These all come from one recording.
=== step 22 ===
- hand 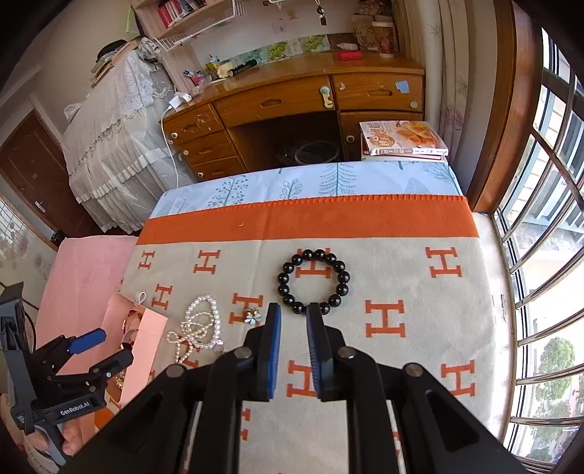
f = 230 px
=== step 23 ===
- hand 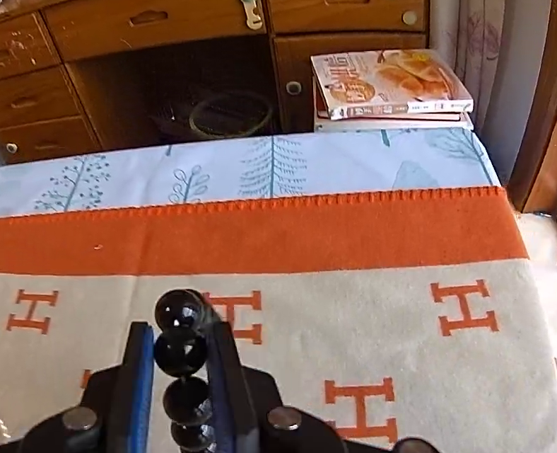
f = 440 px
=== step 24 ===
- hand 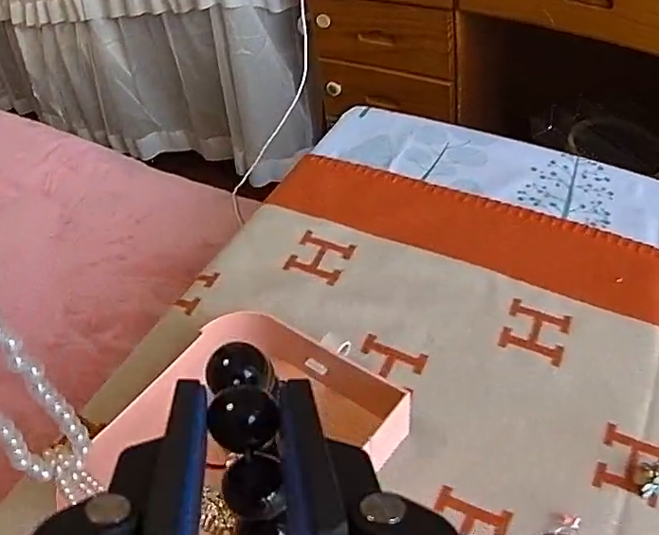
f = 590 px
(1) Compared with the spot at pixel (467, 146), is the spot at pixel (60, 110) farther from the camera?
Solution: yep
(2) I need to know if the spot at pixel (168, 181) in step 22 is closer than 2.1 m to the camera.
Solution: yep
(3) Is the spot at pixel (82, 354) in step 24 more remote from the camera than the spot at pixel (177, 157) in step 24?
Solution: nope
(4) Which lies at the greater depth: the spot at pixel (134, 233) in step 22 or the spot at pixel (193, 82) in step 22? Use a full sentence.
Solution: Between the spot at pixel (134, 233) in step 22 and the spot at pixel (193, 82) in step 22, the object deeper in the scene is the spot at pixel (134, 233) in step 22.
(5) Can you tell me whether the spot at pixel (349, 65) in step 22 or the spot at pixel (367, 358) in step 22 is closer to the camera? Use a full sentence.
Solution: Between the spot at pixel (349, 65) in step 22 and the spot at pixel (367, 358) in step 22, the one more in the foreground is the spot at pixel (367, 358) in step 22.
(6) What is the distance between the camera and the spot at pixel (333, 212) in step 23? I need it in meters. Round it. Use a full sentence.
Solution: The distance from the camera to the spot at pixel (333, 212) in step 23 is 0.36 m.
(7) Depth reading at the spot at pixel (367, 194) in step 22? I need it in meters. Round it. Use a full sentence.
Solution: Relative to the camera, the spot at pixel (367, 194) in step 22 sits at a depth of 0.32 m.
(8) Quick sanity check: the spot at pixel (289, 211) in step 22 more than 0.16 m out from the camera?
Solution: yep
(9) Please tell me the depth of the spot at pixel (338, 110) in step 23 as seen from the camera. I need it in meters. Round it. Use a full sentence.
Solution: The z-distance from the camera to the spot at pixel (338, 110) in step 23 is 0.62 m.
